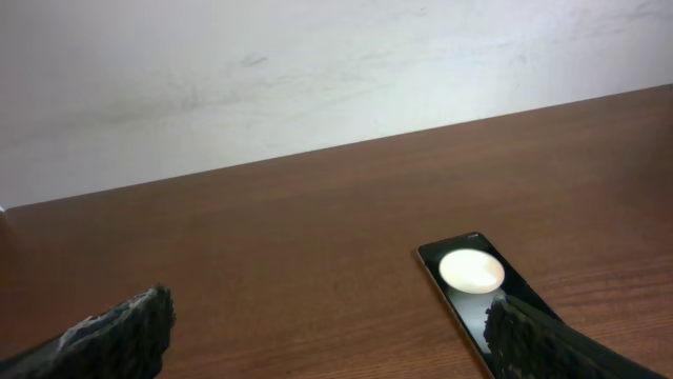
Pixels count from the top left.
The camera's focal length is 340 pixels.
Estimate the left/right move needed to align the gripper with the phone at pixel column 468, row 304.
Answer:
0.111 m to the right
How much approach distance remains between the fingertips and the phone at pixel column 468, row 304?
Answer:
0.145 m
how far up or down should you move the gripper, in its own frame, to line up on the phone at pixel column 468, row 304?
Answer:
0.140 m down
